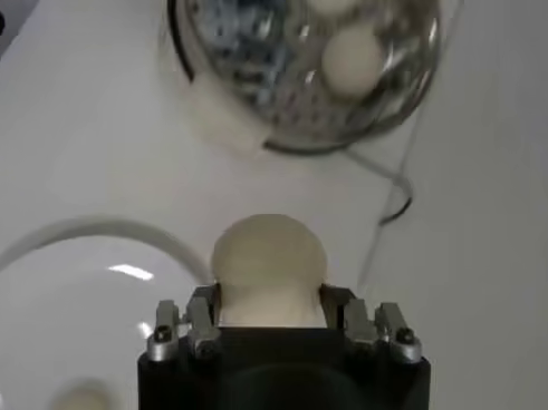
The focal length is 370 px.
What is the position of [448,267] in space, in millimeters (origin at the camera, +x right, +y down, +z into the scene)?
(261, 95, 568)

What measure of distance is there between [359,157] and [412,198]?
11.3cm

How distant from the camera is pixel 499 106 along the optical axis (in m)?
0.596

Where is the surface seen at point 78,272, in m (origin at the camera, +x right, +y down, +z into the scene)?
(-0.230, 0.079, 0.421)

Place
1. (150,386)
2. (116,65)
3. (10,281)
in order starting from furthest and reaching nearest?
(116,65), (10,281), (150,386)

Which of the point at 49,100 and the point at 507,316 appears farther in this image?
the point at 507,316

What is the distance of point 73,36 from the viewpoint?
448 millimetres

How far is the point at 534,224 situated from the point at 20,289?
0.706 metres

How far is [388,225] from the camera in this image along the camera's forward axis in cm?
60.3

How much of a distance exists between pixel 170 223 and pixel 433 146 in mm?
441

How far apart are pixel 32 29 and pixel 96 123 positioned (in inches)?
5.20

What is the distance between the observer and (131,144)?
46.3 centimetres

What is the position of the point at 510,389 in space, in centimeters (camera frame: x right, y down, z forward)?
(33.2, 26.0, 53.3)

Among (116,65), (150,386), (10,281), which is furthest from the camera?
(116,65)

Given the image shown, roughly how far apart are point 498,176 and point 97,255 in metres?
0.589

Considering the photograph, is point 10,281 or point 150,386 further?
point 10,281

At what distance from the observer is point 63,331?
415 millimetres

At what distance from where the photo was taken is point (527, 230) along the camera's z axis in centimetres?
57.7

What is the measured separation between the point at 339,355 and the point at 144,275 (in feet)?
1.176

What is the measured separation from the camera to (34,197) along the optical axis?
1.367 feet

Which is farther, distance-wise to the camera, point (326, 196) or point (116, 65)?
point (326, 196)

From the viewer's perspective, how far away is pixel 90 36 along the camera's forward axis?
1.494 ft

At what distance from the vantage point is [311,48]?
434mm
